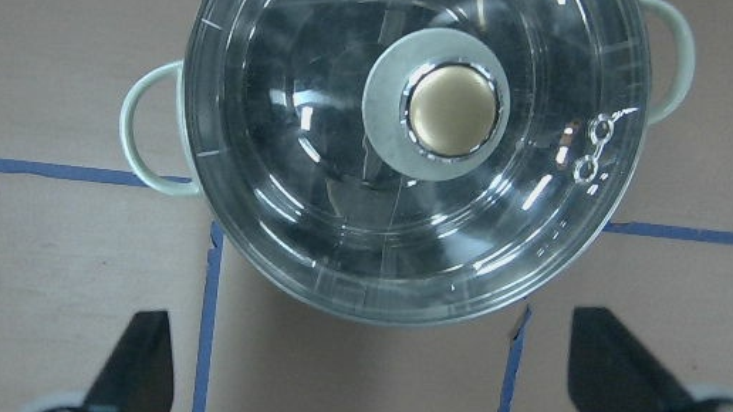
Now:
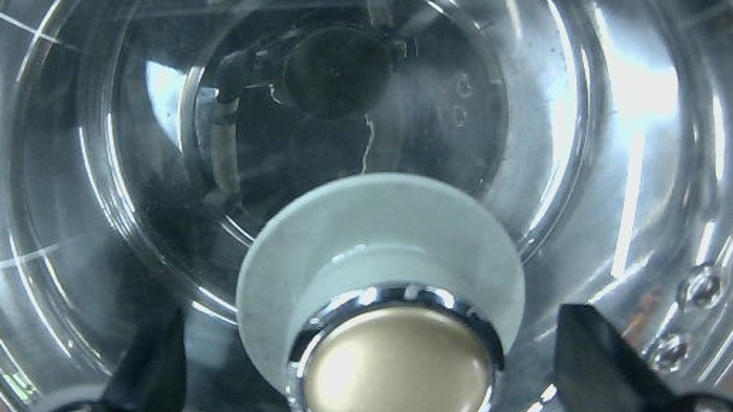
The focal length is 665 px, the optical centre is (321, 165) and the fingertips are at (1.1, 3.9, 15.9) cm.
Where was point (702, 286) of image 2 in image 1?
[599, 125]
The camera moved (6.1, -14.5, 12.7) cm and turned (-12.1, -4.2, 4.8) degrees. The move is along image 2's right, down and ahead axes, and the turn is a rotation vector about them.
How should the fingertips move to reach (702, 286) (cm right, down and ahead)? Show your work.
Same point in image 1: (599, 125)
Lens distortion: small
Without the rotation = (599, 125) rotated by (12.1, 4.2, -4.8) degrees = (660, -51)
Disparity in y = -51 - 286 = -337 px
Pixels from centre = -51 - 165 = -216 px
Depth = (focal length * move down - pixels from centre * move ahead) / disparity = (665 * (-14.5) - (-216) * 12.7) / (-337) = (-9642.5 - (-2743.2)) / (-337) = -6899.3 / (-337) = 20.5 cm
Right of the camera = (x - centre x) * depth / focal length = (702 - 321) * 20.5 / 665 = 11.7 cm
Down from the camera = (y - centre y) * depth / focal length = (286 - 165) * 20.5 / 665 = 3.7 cm
Offset = (right, down, depth) - fingertips = (11.7, 3.7, 20.5) - (1.1, 3.9, 15.9) = (10.6, -0.2, 4.6) cm
Between the fingers? no
